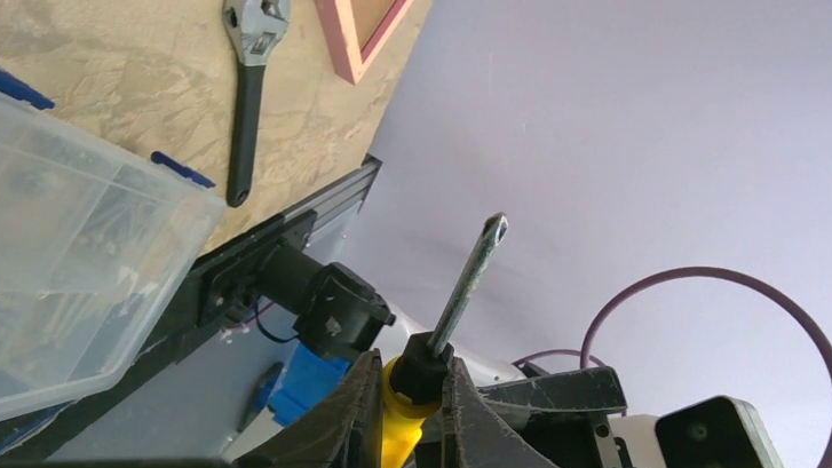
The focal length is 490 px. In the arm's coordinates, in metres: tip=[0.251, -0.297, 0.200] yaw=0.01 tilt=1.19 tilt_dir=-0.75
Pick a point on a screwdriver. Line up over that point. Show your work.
Screwdriver: pixel (414, 372)
Spot straight below the gripper: (11, 130)
Error right in the image ≈ 0.000 m
Error up in the image ≈ 0.023 m (measured in the arm's xy plane; from this camera angle, the point appears below the landing spot)
Image right, in the arm's axes = (cos(yaw), sin(yaw)) = (cos(0.01), sin(0.01)) = (1.000, 0.010)
Image up, in the arm's axes = (-sin(yaw), cos(yaw)) = (-0.010, 1.000)
Move = error right * image right + error up * image up = 0.000 * (1.000, 0.010) + 0.023 * (-0.010, 1.000) = (0.000, 0.023) m
New position = tip + move = (0.251, -0.297) + (0.000, 0.023) = (0.251, -0.274) m
Distance to move = sqrt(0.000^2 + 0.023^2) = 0.023 m
Already lined up (within 0.02 m)? 0.023 >= 0.02, so no
